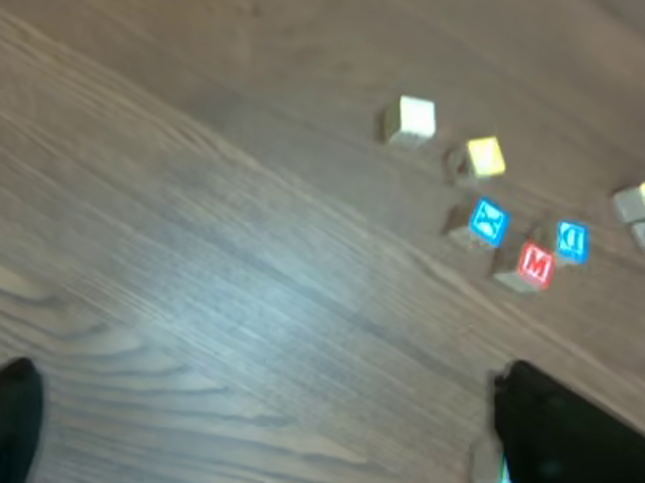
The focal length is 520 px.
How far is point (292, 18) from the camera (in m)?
0.45
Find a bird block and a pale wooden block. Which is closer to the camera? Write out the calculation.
Bird block: at (412, 114), depth ≈ 41.9 cm
Pale wooden block: at (642, 202), depth ≈ 47.1 cm
Compare the depths: 41.9 < 47.1
Closer to the camera: bird block
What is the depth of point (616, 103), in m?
0.53
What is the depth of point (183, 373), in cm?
35.6
